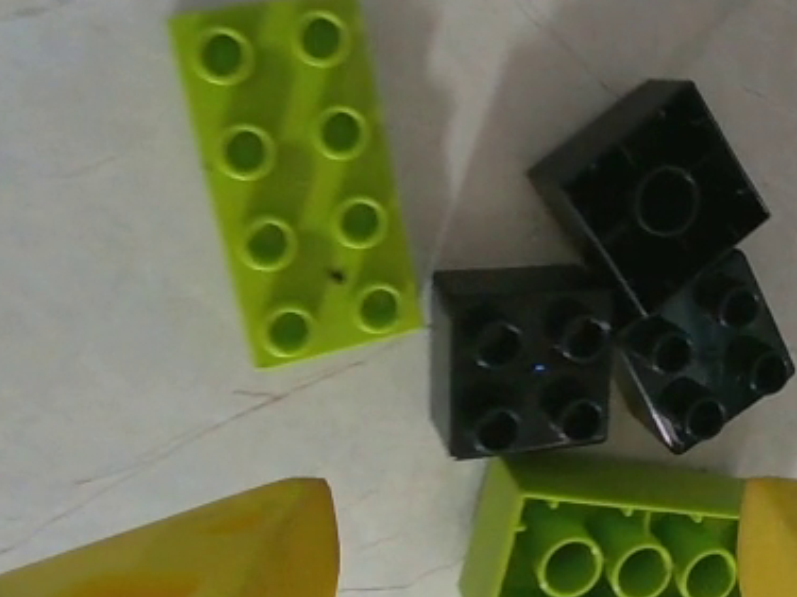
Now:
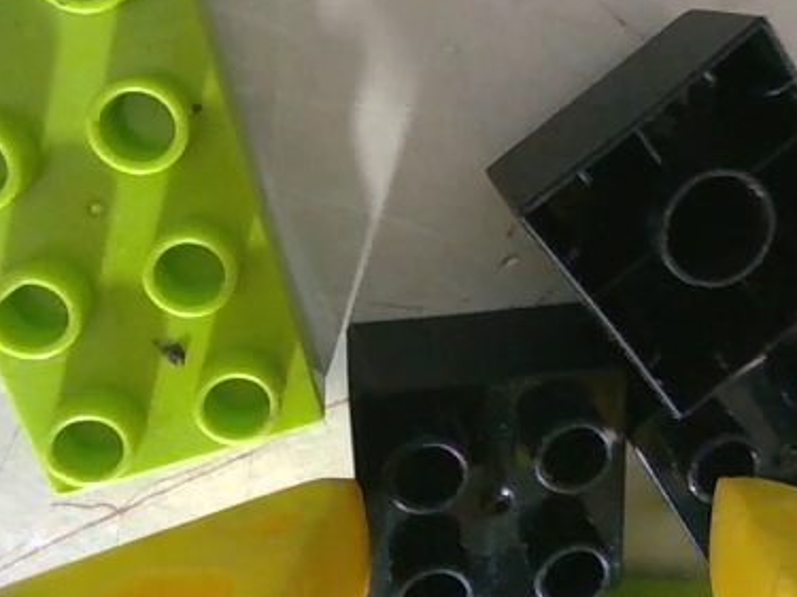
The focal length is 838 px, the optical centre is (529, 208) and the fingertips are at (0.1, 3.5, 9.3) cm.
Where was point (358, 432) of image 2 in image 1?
[456, 318]
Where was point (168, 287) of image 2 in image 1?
[346, 230]
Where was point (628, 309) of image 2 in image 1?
[616, 249]
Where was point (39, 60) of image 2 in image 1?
[280, 94]
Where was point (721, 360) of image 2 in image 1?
[669, 283]
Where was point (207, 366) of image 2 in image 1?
[360, 284]
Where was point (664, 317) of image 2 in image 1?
[636, 256]
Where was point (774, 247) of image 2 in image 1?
[699, 215]
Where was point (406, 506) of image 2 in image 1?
[485, 364]
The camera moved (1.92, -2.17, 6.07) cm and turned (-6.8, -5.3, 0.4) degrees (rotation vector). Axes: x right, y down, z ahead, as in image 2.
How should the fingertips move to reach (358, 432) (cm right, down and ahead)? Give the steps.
Same point in image 1: (456, 318)
Lens distortion: small
Without the rotation = (456, 318) rotated by (6.8, 5.3, -0.4) degrees = (534, 218)
Disparity in y = 218 - 432 = -214 px
Pixels from centre = 218 - 208 = 10 px
Depth = (focal length * move down - pixels from centre * move ahead) / disparity = (838 * (-2.17) - 10 * 6.07) / (-214) = (-1818.46 - 60.7) / (-214) = -1879.16 / (-214) = 8.8 cm
Right of the camera = (x - centre x) * depth / focal length = (358 - 529) * 8.8 / 838 = -1.8 cm
Down from the camera = (y - centre y) * depth / focal length = (432 - 208) * 8.8 / 838 = 2.4 cm
Offset = (right, down, depth) - fingertips = (-1.8, 2.4, 8.8) - (0.1, 3.5, 9.3) = (-1.9, -1.1, -0.5) cm
Is that point where the fingertips would close? maybe
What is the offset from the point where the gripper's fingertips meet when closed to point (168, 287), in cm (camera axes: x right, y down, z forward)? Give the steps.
Same point in image 1: (346, 230)
Lens distortion: small
Without the rotation = (346, 230) rotated by (6.8, 5.3, -0.4) degrees = (425, 132)
Disparity in x = 425 - 168 = 257 px
Pixels from centre = 425 - 529 = -104 px
Depth = (focal length * move right - pixels from centre * move ahead) / disparity = (838 * 1.92 - (-104) * 6.07) / 257 = (1608.96 - (-631.28)) / 257 = 2240.24 / 257 = 8.7 cm
Right of the camera = (x - centre x) * depth / focal length = (168 - 529) * 8.7 / 838 = -3.7 cm
Down from the camera = (y - centre y) * depth / focal length = (287 - 208) * 8.7 / 838 = 0.8 cm
Offset = (right, down, depth) - fingertips = (-3.7, 0.8, 8.7) - (0.1, 3.5, 9.3) = (-3.8, -2.7, -0.6) cm
Is that point where the fingertips would close? no
